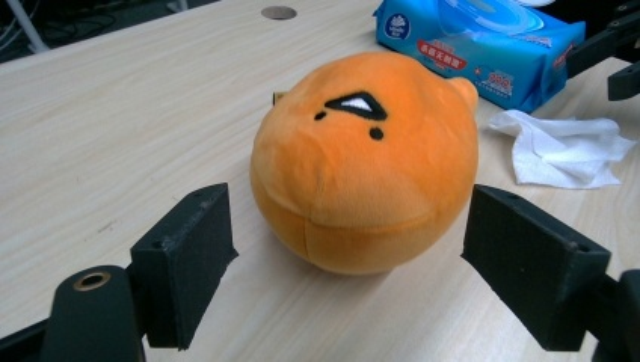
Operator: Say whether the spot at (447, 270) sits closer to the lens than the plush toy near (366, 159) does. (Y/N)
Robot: N
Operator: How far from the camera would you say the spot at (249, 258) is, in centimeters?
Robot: ~20.8cm
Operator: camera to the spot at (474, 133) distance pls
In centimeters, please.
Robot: ~16.9cm
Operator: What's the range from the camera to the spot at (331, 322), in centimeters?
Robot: ~18.5cm
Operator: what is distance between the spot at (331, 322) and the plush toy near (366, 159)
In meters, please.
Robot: ~0.103m
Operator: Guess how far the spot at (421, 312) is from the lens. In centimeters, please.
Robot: ~19.2cm
